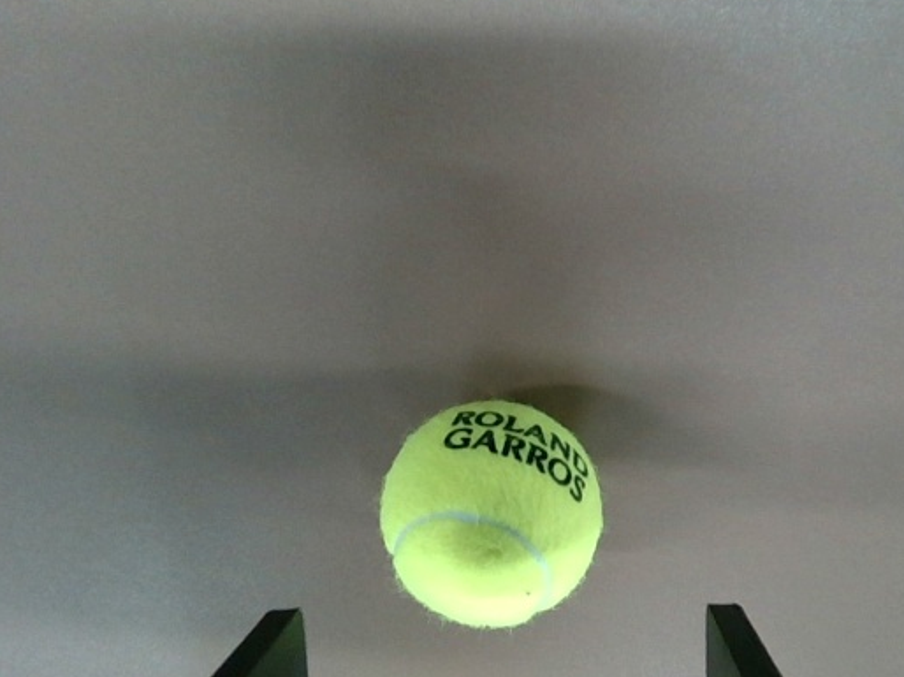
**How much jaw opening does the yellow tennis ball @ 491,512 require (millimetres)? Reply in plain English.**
The physical width of the yellow tennis ball @ 491,512 comes out to 64 mm.

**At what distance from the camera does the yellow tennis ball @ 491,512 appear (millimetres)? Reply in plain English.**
The yellow tennis ball @ 491,512 appears at a camera distance of 179 mm.

